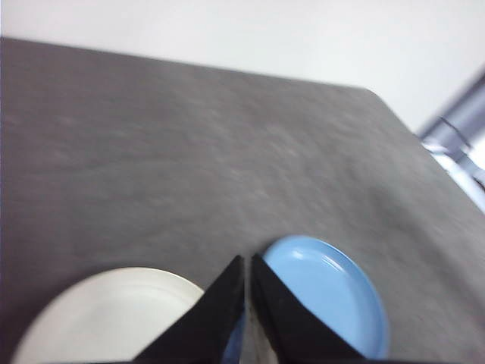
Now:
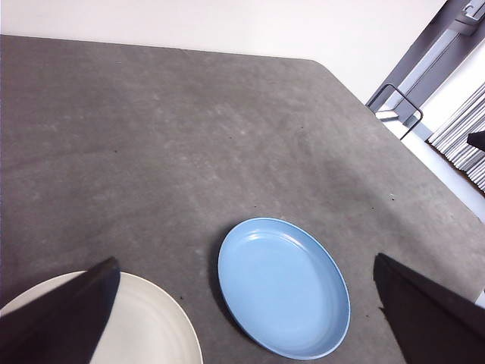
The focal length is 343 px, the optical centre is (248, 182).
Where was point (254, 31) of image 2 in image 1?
[311, 57]
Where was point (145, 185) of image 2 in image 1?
[197, 194]
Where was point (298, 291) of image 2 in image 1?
[334, 315]
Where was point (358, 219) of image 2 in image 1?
[402, 251]
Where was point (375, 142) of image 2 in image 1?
[425, 174]
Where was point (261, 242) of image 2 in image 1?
[301, 261]
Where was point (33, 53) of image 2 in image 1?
[112, 66]
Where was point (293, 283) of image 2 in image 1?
[330, 306]
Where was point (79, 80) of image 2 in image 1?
[149, 94]
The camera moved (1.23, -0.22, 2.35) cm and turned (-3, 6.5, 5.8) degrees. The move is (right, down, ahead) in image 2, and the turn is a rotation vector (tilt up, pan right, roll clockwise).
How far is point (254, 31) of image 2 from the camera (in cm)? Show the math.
Match in image 1: (311, 57)
Lens distortion: small
With the camera's turn undone = (311, 57) rotated by (3, -6.5, -5.8) degrees = (258, 34)
Disparity in x = 258 - 254 = 4 px, too small to triangulate
Depth: about 91.1 cm
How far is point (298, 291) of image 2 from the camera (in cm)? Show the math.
Match in image 1: (334, 315)
Lens distortion: small
With the camera's turn undone = (334, 315) rotated by (3, -6.5, -5.8) degrees = (304, 285)
Disparity in x = 304 - 298 = 6 px, too small to triangulate
Depth: about 48.3 cm
